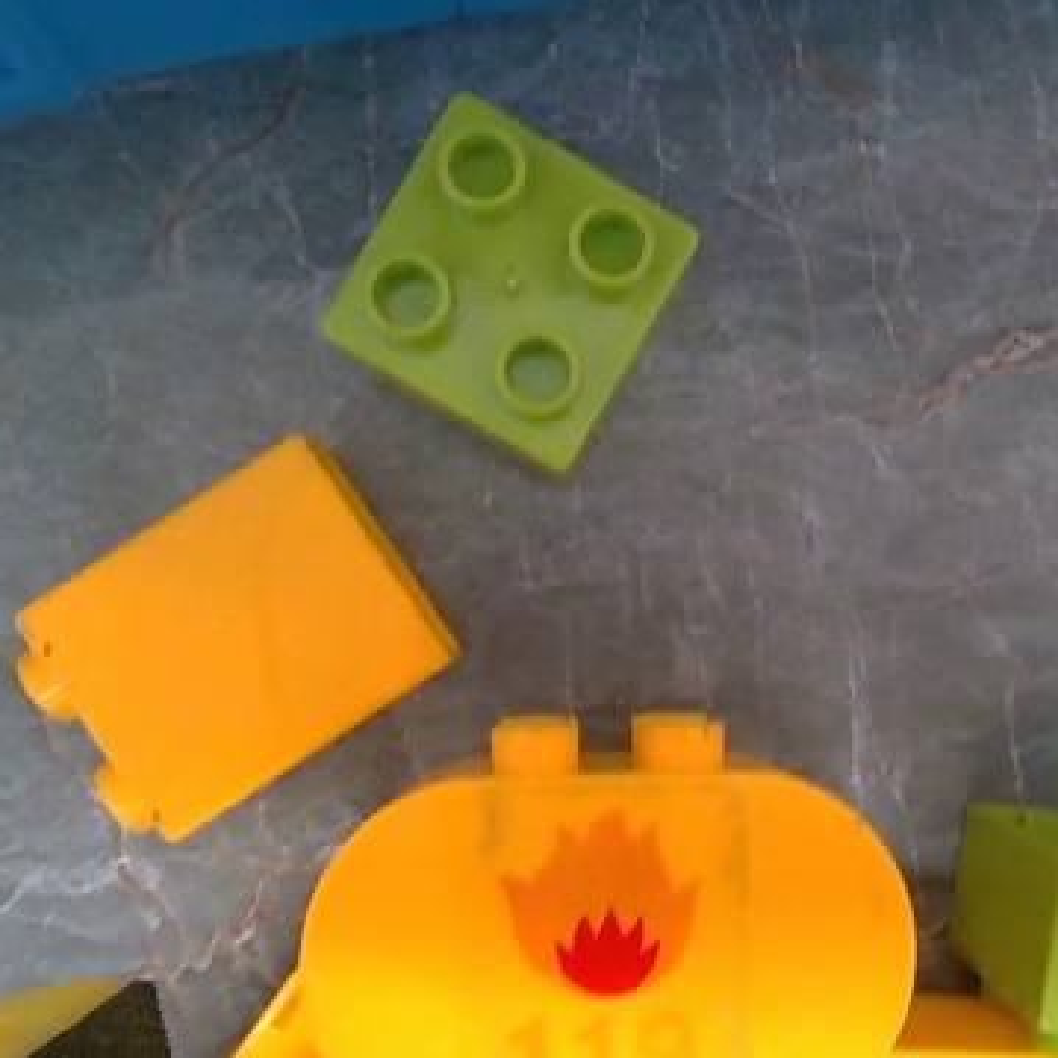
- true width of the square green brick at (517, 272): 3.2 cm
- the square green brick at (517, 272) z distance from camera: 12.8 cm
